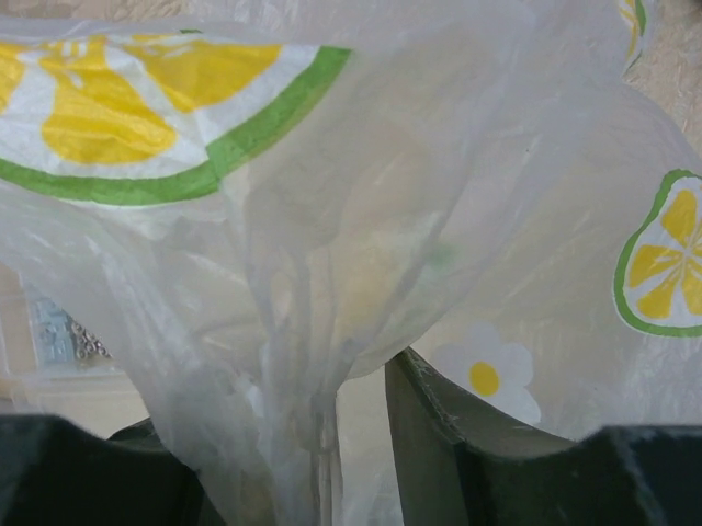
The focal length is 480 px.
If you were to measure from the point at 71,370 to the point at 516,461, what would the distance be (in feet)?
1.44

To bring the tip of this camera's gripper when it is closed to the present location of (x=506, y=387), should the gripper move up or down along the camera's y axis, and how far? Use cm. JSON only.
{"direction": "down", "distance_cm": 4.3}

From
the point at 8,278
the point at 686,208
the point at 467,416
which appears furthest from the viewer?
the point at 8,278

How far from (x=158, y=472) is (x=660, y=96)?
0.30m

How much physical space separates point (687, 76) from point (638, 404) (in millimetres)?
176

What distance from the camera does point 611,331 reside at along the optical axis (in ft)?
0.84

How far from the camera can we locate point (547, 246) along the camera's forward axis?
0.27 m

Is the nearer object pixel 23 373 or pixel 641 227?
pixel 641 227

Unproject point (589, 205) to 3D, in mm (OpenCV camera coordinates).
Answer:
(130, -31, 262)

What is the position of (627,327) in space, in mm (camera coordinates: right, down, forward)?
(145, 34, 251)

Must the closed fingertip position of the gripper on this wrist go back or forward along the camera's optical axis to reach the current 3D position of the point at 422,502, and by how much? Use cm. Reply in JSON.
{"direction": "back", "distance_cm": 5.0}

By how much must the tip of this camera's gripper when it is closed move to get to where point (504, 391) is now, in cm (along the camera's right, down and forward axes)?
(9.3, 4.6, 12.5)

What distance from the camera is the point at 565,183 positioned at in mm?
262

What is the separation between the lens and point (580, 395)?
0.857 feet

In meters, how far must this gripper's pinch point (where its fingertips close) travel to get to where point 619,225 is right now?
0.19

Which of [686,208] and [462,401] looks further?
[686,208]

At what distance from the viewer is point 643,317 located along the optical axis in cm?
24.7

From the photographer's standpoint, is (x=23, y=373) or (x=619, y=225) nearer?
(x=619, y=225)

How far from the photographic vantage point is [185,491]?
0.204 feet

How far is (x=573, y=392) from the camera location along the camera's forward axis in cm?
26.3

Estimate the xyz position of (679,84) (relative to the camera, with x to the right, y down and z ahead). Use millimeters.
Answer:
(175, -95, 256)

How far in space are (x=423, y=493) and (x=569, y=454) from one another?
6.4 cm

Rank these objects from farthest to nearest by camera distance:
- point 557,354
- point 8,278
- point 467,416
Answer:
point 8,278
point 557,354
point 467,416

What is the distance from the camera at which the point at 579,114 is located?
25.7cm

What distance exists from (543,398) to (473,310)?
6.2 centimetres

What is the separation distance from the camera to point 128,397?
0.38 metres
